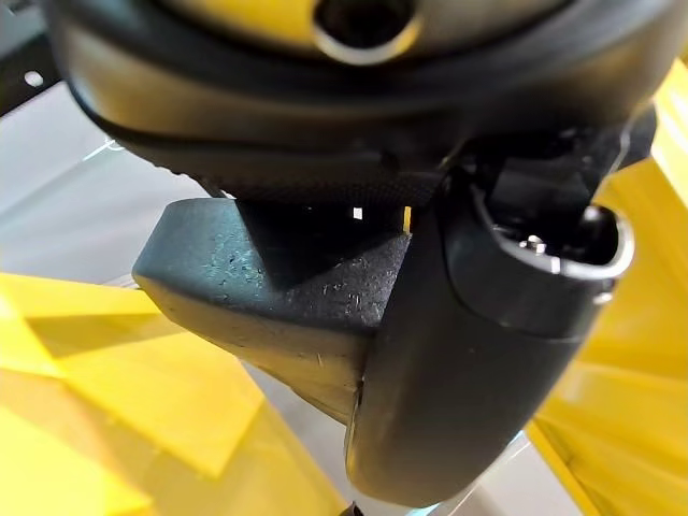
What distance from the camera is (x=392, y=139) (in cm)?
5.0

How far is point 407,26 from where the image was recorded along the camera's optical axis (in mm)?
40

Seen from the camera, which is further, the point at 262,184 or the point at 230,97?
the point at 262,184

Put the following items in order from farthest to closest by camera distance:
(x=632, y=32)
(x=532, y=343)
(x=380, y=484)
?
(x=380, y=484) → (x=532, y=343) → (x=632, y=32)

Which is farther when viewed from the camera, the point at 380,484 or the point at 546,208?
the point at 380,484

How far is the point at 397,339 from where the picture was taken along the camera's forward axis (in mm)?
70

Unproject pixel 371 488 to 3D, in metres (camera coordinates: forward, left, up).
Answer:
(0.099, -0.005, -0.065)

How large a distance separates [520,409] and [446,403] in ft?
0.051

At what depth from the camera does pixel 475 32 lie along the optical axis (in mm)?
40

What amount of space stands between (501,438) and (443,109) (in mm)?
71

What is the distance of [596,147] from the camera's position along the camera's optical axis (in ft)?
0.162

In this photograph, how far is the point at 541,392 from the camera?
0.221 feet

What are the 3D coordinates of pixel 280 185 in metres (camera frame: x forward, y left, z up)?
(0.069, 0.016, 0.018)

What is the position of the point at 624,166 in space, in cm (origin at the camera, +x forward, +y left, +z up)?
(6.1, -5.1, 2.0)

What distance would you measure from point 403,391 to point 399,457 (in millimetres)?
25

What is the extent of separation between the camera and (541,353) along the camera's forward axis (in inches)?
2.39

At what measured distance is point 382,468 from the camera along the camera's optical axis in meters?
0.091

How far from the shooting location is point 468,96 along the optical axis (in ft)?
0.144

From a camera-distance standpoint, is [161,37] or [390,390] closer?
[161,37]

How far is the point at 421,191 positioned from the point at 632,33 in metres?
0.037

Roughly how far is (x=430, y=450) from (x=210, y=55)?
91 millimetres

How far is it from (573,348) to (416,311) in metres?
0.030

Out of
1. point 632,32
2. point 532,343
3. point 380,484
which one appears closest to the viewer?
point 632,32
